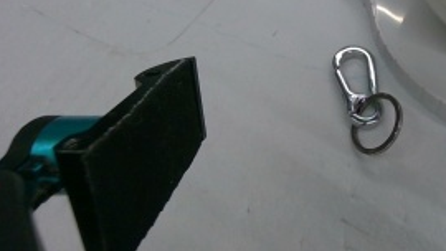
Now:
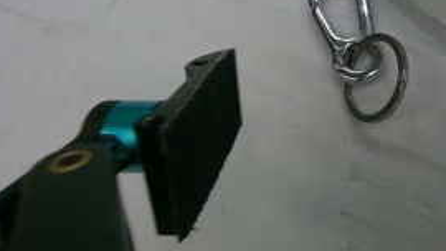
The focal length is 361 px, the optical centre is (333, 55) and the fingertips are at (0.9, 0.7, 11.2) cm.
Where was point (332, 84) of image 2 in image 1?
[343, 125]
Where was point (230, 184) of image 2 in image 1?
[255, 190]
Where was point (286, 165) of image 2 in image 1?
[302, 181]
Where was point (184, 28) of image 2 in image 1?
[230, 69]
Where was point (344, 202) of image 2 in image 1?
[344, 212]
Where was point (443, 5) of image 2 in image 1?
[429, 80]
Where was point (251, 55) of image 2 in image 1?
[283, 97]
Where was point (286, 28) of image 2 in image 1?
[312, 81]
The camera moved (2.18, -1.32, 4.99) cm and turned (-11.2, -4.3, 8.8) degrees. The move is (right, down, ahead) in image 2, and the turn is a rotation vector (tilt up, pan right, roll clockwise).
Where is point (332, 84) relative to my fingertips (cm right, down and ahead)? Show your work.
In image 1: (343, 125)
Lens distortion: small
Without the rotation = (343, 125) rotated by (11.2, 4.3, -8.8) degrees = (375, 50)
Parallax in x = 375 - 332 = 43 px
Pixels from centre = 375 - 333 = 42 px
Depth = (focal length * move right - pixels from centre * move ahead) / parallax = (361 * 2.18 - 42 * 4.99) / 43 = (786.98 - 209.58) / 43 = 577.4 / 43 = 13.4 cm
Right of the camera = (x - centre x) * depth / focal length = (332 - 333) * 13.4 / 361 = 0.0 cm
Down from the camera = (y - centre y) * depth / focal length = (84 - 55) * 13.4 / 361 = 1.1 cm
From the fingertips = (right, down, depth) - fingertips = (0.0, 1.1, 13.4) - (0.9, 0.7, 11.2) = (-0.9, 0.4, 2.2) cm
Would closing now pinch that exact spot? no
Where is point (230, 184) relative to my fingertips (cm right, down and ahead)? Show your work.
In image 1: (255, 190)
Lens distortion: small
Without the rotation = (255, 190) rotated by (11.2, 4.3, -8.8) degrees = (301, 121)
Parallax in x = 301 - 230 = 71 px
Pixels from centre = 301 - 333 = -32 px
Depth = (focal length * move right - pixels from centre * move ahead) / parallax = (361 * 2.18 - (-32) * 4.99) / 71 = (786.98 - (-159.68)) / 71 = 946.66 / 71 = 13.3 cm
Right of the camera = (x - centre x) * depth / focal length = (230 - 333) * 13.3 / 361 = -3.8 cm
Down from the camera = (y - centre y) * depth / focal length = (184 - 55) * 13.3 / 361 = 4.8 cm
From the fingertips = (right, down, depth) - fingertips = (-3.8, 4.8, 13.3) - (0.9, 0.7, 11.2) = (-4.7, 4.1, 2.1) cm
Would closing now pinch that exact spot? no
